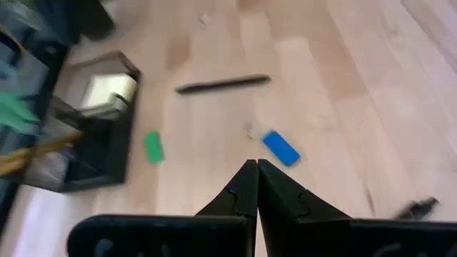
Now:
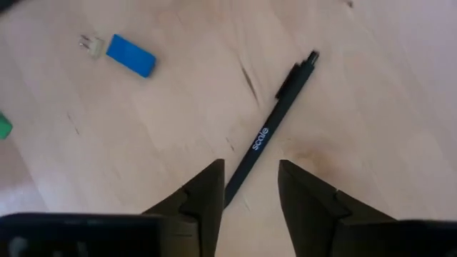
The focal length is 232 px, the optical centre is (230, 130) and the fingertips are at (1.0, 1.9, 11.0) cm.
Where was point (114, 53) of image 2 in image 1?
[269, 143]
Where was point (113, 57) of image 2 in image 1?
[266, 144]
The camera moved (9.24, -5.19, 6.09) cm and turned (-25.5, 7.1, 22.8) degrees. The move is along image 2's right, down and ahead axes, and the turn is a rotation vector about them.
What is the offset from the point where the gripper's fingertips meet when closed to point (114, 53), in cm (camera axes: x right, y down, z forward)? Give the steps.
In image 1: (269, 143)
Lens distortion: small
With the camera's turn undone = (269, 143) rotated by (25.5, -7.1, -22.8) degrees = (223, 26)
Disparity in x = 223 - 114 = 109 px
Pixels from centre = 223 - 230 = -7 px
Depth = (focal length * move right - pixels from centre * move ahead) / disparity = (232 * 9.24 - (-7) * 6.09) / 109 = (2143.68 - (-42.63)) / 109 = 2186.31 / 109 = 20.1 cm
Right of the camera = (x - centre x) * depth / focal length = (114 - 230) * 20.1 / 232 = -10.1 cm
Down from the camera = (y - centre y) * depth / focal length = (53 - 130) * 20.1 / 232 = -6.7 cm
Offset = (right, down, depth) - fingertips = (-10.1, -6.7, 20.1) - (1.0, 1.9, 11.0) = (-11.1, -8.6, 9.1) cm
Between the fingers? no
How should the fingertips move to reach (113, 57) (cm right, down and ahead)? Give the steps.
In image 1: (266, 144)
Lens distortion: small
With the camera's turn undone = (266, 144) rotated by (25.5, -7.1, -22.8) degrees = (220, 28)
Disparity in x = 220 - 113 = 107 px
Pixels from centre = 220 - 230 = -10 px
Depth = (focal length * move right - pixels from centre * move ahead) / disparity = (232 * 9.24 - (-10) * 6.09) / 107 = (2143.68 - (-60.9)) / 107 = 2204.58 / 107 = 20.6 cm
Right of the camera ~ -10.5 cm
Down from the camera ~ -6.6 cm
Offset = (right, down, depth) - fingertips = (-10.5, -6.6, 20.6) - (1.0, 1.9, 11.0) = (-11.5, -8.5, 9.6) cm
Between the fingers? no
